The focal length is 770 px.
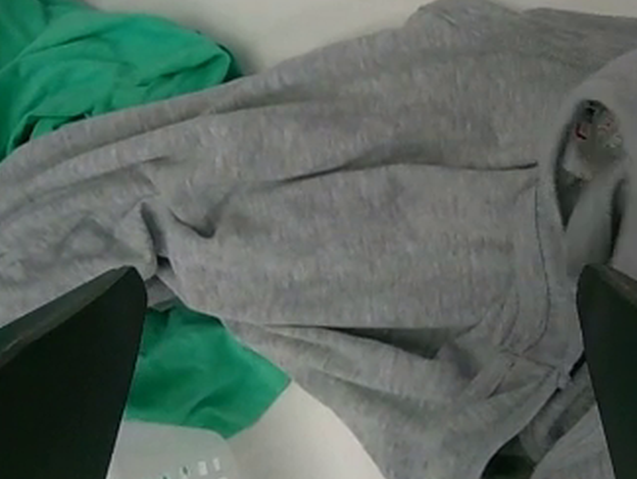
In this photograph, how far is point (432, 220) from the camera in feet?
1.038

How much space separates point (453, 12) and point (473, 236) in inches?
3.60

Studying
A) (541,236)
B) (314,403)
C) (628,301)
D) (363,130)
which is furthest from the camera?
(314,403)

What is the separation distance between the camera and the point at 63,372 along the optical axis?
0.382 feet

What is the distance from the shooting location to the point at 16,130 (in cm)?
39.8

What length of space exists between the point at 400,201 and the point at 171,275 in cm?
12.0

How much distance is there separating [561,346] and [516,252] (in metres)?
0.040

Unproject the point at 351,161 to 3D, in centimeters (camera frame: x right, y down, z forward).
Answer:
(1.4, -3.3, 32.2)

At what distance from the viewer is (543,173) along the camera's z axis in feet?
0.820

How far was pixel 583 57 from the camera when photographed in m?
0.283

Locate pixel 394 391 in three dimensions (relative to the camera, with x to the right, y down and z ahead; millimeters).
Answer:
(32, 62, 318)

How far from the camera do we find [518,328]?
0.958 feet

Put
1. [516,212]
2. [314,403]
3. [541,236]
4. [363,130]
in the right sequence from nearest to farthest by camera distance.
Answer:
[541,236]
[516,212]
[363,130]
[314,403]

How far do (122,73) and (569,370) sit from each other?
26.8cm

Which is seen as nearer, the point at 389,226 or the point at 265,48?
the point at 389,226

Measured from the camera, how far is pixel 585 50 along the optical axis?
282 millimetres

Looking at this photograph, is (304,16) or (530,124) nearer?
(530,124)

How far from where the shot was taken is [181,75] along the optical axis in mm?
388

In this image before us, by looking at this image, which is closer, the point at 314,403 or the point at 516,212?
the point at 516,212

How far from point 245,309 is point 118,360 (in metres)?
0.202

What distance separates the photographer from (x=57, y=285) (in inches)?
13.73

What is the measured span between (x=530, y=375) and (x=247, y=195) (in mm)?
136

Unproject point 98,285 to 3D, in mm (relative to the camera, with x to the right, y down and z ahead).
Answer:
(-38, 8, 135)
